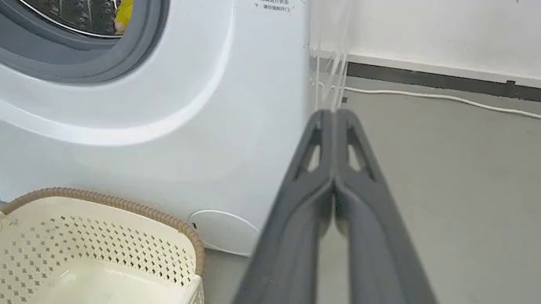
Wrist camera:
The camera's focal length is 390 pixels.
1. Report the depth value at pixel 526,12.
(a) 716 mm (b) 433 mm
(a)
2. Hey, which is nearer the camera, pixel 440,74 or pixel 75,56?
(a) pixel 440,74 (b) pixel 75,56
(b)
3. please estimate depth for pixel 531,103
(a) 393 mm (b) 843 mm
(b)
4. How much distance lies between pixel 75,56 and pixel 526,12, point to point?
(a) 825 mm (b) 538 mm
(a)
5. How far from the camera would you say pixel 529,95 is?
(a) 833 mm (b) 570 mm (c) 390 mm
(a)
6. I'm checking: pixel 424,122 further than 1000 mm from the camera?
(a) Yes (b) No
(b)
